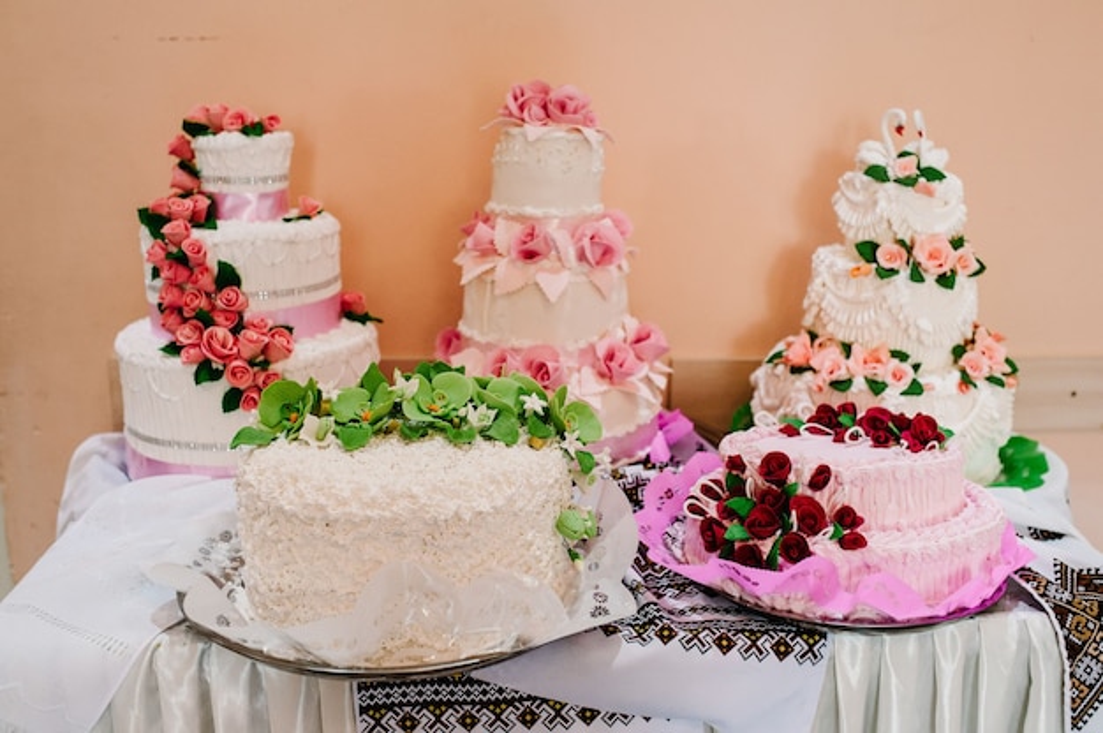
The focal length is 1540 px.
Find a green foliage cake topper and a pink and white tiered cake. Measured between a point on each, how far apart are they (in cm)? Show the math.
Green foliage cake topper: pixel (425, 411), depth ≈ 169.5 cm
Pink and white tiered cake: pixel (836, 520), depth ≈ 170.2 cm
Difference across the image ≈ 46.8 cm
Depth difference = 170.2 − 169.5 = 0.7 cm
Straight-line distance = √(difference across the image² + depth difference²) = √(46.8² + 0.7²) = 46.8 cm
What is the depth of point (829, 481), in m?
1.722
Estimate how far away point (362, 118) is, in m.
2.323
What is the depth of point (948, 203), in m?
2.111
